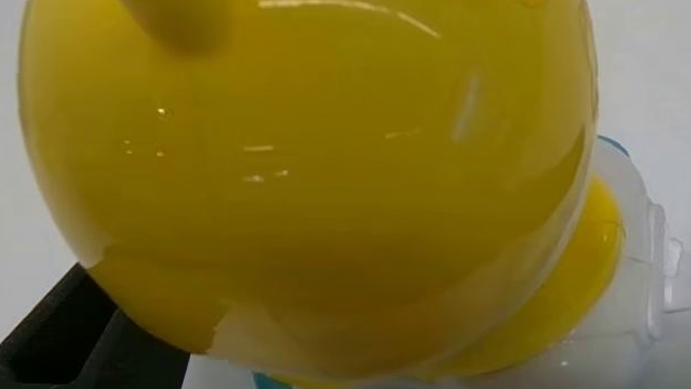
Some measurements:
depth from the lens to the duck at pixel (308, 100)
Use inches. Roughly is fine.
2in

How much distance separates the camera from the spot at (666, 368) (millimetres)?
141mm

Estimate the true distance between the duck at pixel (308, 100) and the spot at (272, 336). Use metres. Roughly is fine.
0.02m

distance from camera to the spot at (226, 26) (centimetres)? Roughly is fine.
6cm

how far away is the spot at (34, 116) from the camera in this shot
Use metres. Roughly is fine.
0.07m

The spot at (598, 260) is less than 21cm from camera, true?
yes

